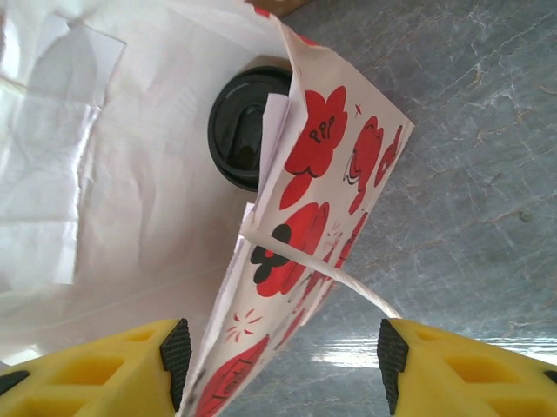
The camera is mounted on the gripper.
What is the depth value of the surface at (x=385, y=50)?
0.320 m, roughly.
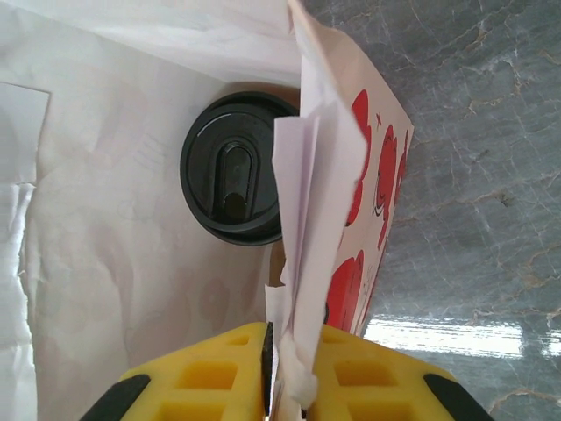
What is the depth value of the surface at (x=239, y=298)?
0.269 m, roughly.
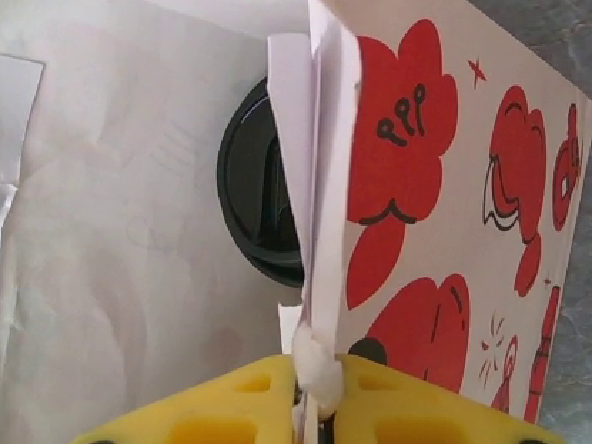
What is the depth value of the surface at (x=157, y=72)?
0.218 m, roughly.
